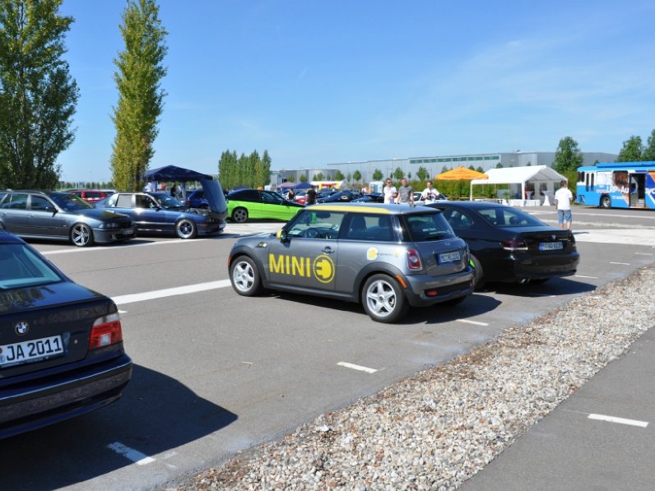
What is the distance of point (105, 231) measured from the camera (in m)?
16.5

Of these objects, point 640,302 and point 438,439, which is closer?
point 438,439

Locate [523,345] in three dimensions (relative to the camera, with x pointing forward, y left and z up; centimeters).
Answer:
(678, -208, -106)

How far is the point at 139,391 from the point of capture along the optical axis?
5214mm

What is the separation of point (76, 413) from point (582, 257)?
539 inches

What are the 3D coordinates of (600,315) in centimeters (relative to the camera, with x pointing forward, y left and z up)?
(835, -354, -91)

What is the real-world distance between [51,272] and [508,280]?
719 cm

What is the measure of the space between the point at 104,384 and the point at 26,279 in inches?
38.8

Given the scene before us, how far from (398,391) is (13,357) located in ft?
9.75

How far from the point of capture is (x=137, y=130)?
33895mm

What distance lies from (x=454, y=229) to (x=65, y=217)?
433 inches

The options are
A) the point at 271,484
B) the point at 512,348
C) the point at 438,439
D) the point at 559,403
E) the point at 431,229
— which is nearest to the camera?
the point at 271,484

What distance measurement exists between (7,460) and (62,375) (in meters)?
0.68

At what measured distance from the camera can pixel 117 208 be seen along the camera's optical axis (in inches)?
758

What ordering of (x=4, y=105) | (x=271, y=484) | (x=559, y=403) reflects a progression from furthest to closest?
(x=4, y=105)
(x=559, y=403)
(x=271, y=484)

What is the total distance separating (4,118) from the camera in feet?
79.9

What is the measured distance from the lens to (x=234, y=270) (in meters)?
9.51

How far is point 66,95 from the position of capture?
25.6 meters

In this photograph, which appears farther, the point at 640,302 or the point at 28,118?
the point at 28,118

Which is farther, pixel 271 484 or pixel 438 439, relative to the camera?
pixel 438 439

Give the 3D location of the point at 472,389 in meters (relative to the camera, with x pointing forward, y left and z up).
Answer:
(5.27, -1.20, -1.19)

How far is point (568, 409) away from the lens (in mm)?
4894

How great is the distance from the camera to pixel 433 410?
473cm
